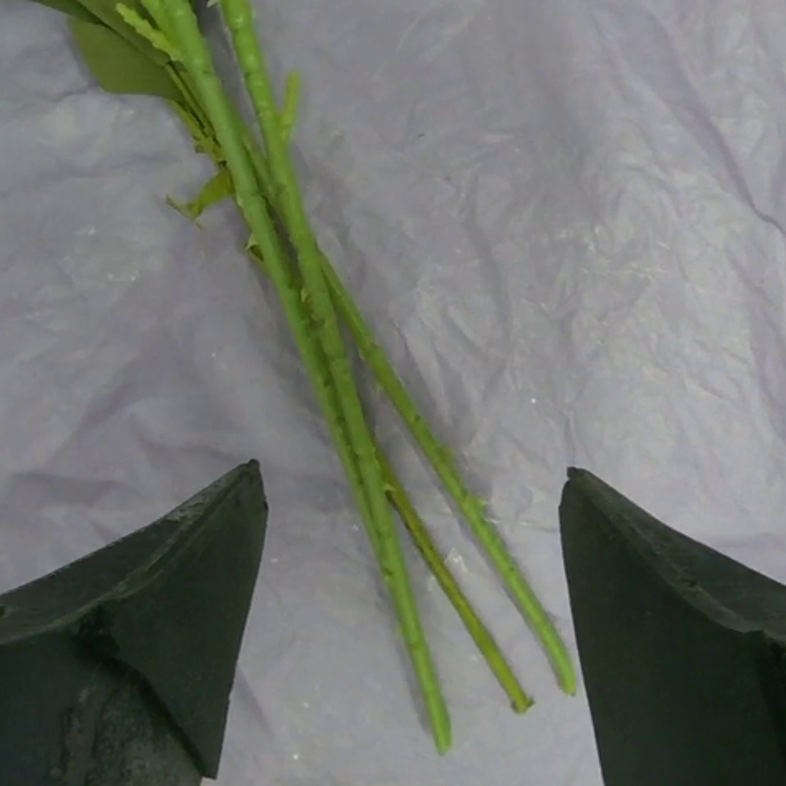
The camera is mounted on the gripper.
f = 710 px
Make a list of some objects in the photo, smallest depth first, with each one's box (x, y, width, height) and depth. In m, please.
green flower stem: [146, 0, 304, 752], 0.153 m
green flower stem: [378, 447, 154, 267], 0.210 m

